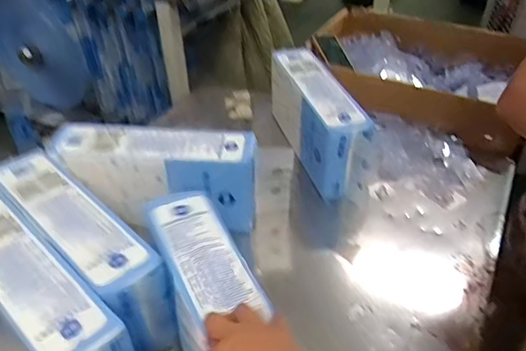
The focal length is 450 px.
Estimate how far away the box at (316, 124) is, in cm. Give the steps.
Edges: (272, 53), (349, 183)
Physical size ≈ 31.3 cm
Apparent size = √((349 − 272)² + (183 − 53)²) = 151 px
Distance from the camera = focal length × physical size ÷ apparent size = 450 × 31.3 ÷ 151 = 93.3 cm
